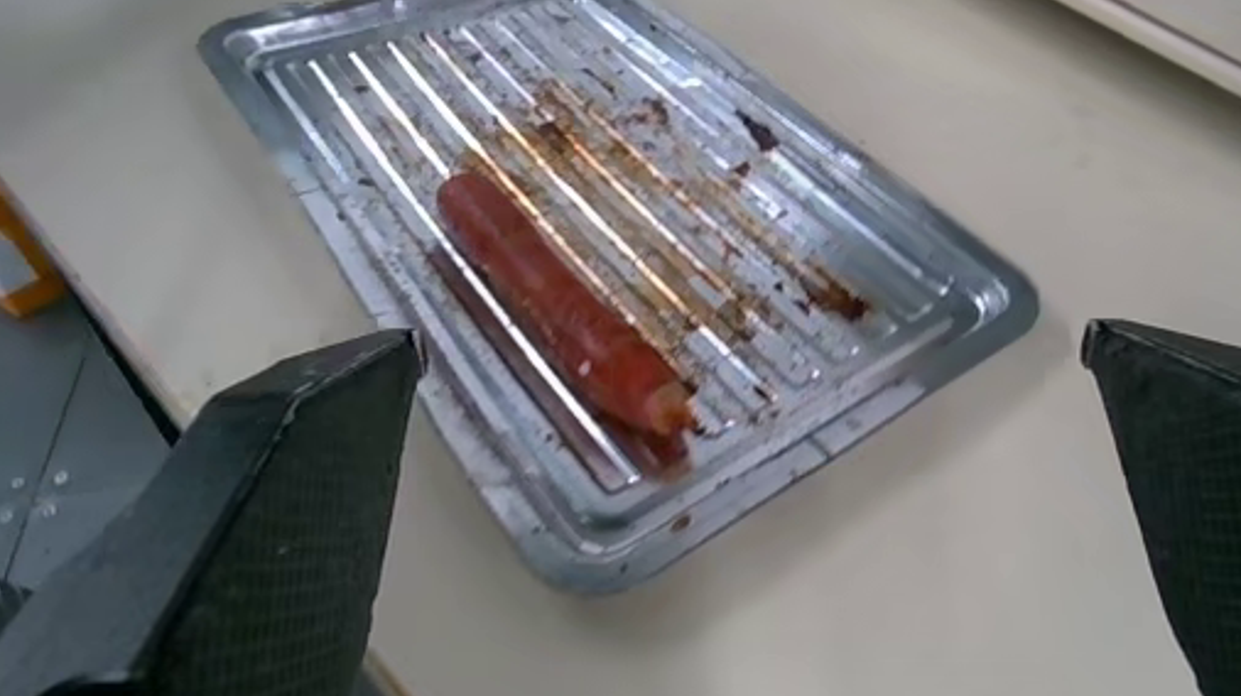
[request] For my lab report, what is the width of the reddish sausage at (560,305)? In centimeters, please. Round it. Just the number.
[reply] 2
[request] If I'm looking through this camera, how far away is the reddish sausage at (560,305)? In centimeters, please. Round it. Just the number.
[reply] 24
